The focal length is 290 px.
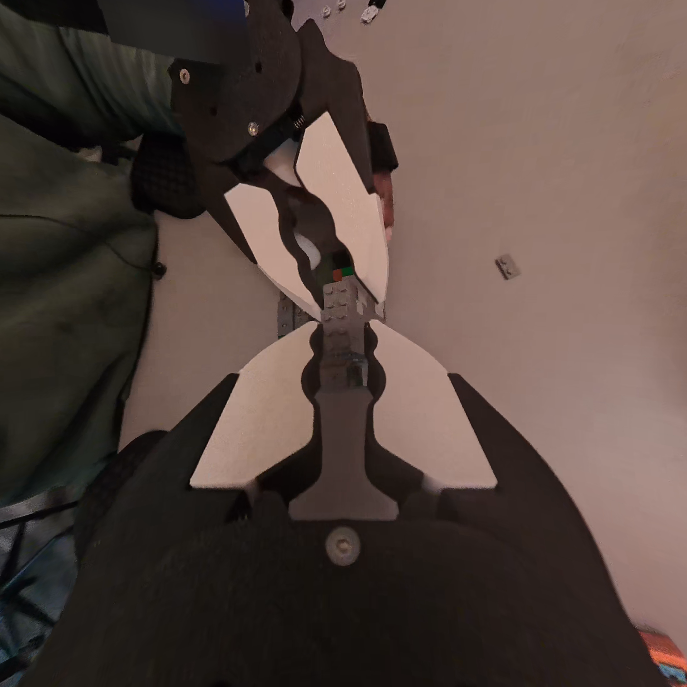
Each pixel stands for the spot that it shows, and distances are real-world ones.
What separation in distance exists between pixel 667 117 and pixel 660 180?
38 millimetres

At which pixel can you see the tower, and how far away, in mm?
[340,301], 155 mm

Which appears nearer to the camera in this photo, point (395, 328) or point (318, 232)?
point (395, 328)

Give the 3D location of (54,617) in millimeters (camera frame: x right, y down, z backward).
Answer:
(-1512, 1437, -1510)

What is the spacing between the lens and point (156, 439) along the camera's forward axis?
29.4 cm

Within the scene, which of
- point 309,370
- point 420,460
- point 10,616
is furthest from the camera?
point 10,616

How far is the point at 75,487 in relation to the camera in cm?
162.2

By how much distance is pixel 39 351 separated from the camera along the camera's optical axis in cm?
27.2

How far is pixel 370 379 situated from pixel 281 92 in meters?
0.134

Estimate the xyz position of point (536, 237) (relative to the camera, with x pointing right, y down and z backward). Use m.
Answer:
(0.123, -0.068, -0.184)

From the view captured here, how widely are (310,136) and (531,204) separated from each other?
14.8cm

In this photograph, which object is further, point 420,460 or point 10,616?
point 10,616

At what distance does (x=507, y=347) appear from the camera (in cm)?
18.2

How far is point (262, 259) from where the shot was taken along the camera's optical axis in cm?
16.7

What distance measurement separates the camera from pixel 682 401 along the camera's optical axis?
145 millimetres

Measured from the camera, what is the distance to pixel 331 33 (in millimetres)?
290

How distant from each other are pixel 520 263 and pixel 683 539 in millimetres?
161

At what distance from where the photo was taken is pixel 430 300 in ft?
0.679
